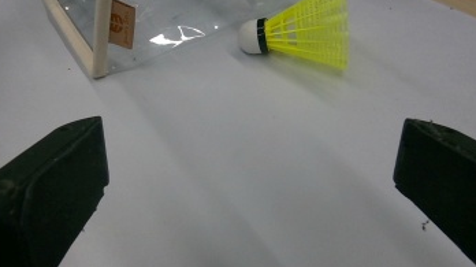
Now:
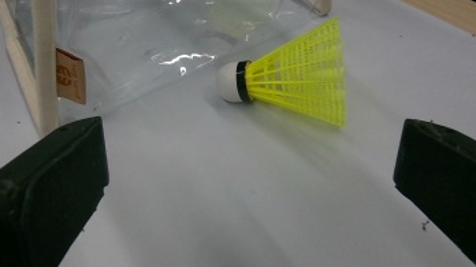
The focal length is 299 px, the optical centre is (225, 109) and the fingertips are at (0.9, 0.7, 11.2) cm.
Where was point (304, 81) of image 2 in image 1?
[315, 27]
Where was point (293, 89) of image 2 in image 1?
[305, 36]
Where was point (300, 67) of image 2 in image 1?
[311, 16]
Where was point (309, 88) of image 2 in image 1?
[318, 34]
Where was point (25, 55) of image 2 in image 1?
[68, 17]
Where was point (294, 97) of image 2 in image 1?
[305, 43]
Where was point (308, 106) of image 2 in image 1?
[317, 49]
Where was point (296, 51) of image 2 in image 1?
[307, 4]
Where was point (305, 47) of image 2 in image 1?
[315, 0]
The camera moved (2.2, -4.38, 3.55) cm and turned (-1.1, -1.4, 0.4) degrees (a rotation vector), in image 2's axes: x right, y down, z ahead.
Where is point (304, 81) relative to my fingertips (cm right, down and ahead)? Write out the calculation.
In image 1: (315, 27)
Lens distortion: small
Without the rotation = (315, 27) rotated by (1.1, 1.4, -0.4) degrees = (323, 19)
Shift in y = 19 - 81 = -62 px
Pixels from centre = 19 - 109 = -90 px
Depth = (focal length * move down - pixels from centre * move ahead) / shift = (299 * (-4.38) - (-90) * 3.55) / (-62) = (-1309.62 - (-319.5)) / (-62) = -990.12 / (-62) = 16.0 cm
Right of the camera = (x - centre x) * depth / focal length = (304 - 225) * 16.0 / 299 = 4.2 cm
Down from the camera = (y - centre y) * depth / focal length = (81 - 109) * 16.0 / 299 = -1.5 cm
Offset = (right, down, depth) - fingertips = (4.2, -1.5, 16.0) - (0.9, 0.7, 11.2) = (3.3, -2.2, 4.8) cm
Would closing now pinch that exact spot? no
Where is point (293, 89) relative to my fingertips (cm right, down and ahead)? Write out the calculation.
In image 1: (305, 36)
Lens distortion: small
Without the rotation = (305, 36) rotated by (1.1, 1.4, -0.4) degrees = (313, 29)
Shift in y = 29 - 89 = -60 px
Pixels from centre = 29 - 109 = -80 px
Depth = (focal length * move down - pixels from centre * move ahead) / shift = (299 * (-4.38) - (-80) * 3.55) / (-60) = (-1309.62 - (-284)) / (-60) = -1025.62 / (-60) = 17.1 cm
Right of the camera = (x - centre x) * depth / focal length = (293 - 225) * 17.1 / 299 = 3.9 cm
Down from the camera = (y - centre y) * depth / focal length = (89 - 109) * 17.1 / 299 = -1.1 cm
Offset = (right, down, depth) - fingertips = (3.9, -1.1, 17.1) - (0.9, 0.7, 11.2) = (3.0, -1.8, 5.9) cm
Would closing now pinch that exact spot? no
